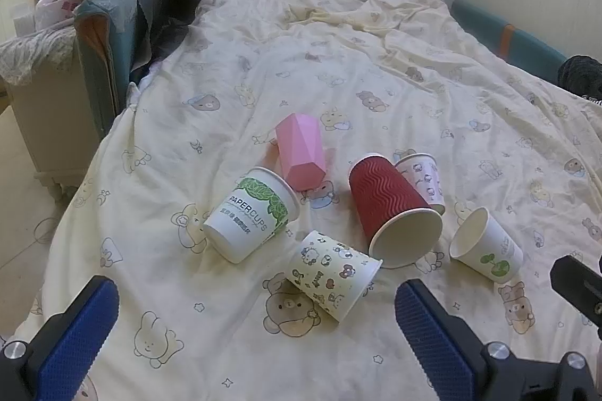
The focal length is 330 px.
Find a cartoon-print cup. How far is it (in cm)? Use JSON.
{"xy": [331, 273], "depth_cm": 26.6}
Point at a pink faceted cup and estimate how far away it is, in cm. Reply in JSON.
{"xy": [301, 156], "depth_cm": 40.3}
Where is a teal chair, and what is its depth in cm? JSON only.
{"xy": [110, 47], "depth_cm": 49.1}
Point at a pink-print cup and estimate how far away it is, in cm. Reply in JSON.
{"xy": [421, 180], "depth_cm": 37.2}
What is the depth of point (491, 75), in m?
0.734
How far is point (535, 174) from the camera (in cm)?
46.6
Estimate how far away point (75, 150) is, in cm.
84.9
